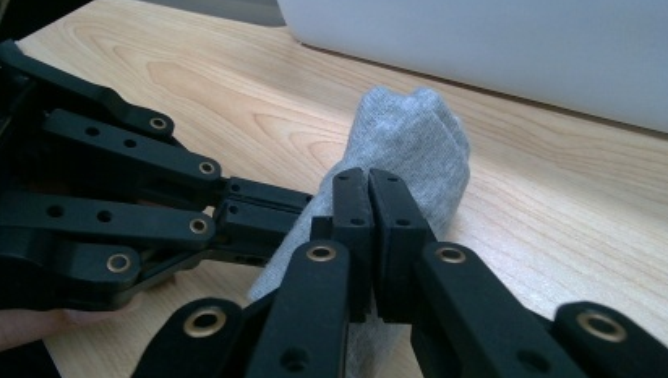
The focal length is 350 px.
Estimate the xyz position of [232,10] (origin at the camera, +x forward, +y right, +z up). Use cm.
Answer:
(29.4, -8.5, 15.0)

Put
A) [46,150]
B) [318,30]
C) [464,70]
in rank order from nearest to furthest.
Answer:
[46,150]
[464,70]
[318,30]

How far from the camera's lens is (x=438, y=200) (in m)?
0.099

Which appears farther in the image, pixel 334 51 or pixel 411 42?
pixel 334 51

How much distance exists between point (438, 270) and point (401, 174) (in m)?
0.037

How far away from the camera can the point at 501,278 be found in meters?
0.123

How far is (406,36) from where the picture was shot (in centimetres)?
17.9

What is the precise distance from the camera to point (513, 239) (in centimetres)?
13.0

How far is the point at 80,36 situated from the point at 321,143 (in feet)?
0.977

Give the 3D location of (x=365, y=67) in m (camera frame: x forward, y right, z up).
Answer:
(0.211, 0.019, 0.073)

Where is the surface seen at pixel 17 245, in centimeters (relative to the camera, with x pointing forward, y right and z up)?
(7.6, -6.9, -1.2)

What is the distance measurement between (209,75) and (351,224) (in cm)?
20.8

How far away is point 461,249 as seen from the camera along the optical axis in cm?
6.9

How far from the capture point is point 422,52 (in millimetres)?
180

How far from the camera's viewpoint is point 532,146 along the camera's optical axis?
6.04 inches

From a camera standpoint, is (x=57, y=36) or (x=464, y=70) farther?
(x=57, y=36)

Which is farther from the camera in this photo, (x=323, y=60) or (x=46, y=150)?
(x=323, y=60)

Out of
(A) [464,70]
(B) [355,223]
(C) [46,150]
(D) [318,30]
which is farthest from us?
(D) [318,30]

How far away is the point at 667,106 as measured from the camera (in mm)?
132

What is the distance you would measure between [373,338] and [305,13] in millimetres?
192

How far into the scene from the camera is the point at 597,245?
0.123 metres

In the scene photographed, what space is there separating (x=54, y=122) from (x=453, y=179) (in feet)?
0.374

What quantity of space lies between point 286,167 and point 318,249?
4.30 inches
